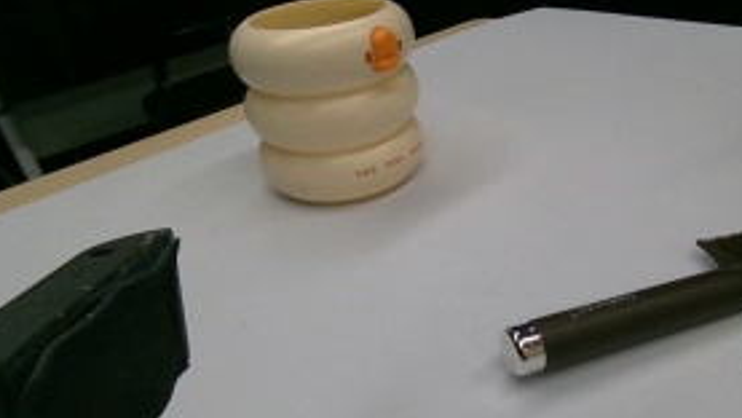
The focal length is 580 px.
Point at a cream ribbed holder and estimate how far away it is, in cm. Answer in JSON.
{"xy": [320, 49], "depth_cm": 28.8}
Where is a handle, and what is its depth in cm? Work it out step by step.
Location: (612, 322)
Edges: (644, 290), (657, 337)
Size in the image = sqrt((657 - 644)**2 + (337 - 290)**2) = 49 px
Real size ~ 1.8 cm
Distance = focal length * real size / size in the image = 580 * 1.8 / 49 = 21.3 cm
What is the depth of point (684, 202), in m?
0.311
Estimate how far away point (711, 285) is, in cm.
23.1
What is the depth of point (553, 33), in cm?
60.0
